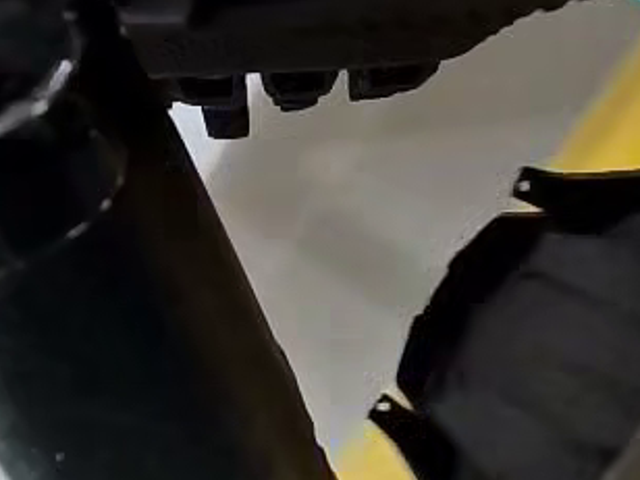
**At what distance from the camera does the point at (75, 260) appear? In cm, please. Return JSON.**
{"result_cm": 5.0}

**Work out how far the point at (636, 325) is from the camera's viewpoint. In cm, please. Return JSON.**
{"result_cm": 18.9}

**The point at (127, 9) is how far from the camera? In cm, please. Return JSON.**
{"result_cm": 5.8}

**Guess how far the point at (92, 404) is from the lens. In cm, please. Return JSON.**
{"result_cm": 5.4}

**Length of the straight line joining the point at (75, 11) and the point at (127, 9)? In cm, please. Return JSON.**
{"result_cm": 0.8}

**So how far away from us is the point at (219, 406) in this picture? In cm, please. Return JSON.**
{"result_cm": 5.9}

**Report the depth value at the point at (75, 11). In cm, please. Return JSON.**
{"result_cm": 5.1}

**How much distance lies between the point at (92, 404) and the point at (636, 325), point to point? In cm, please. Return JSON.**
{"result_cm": 17.1}

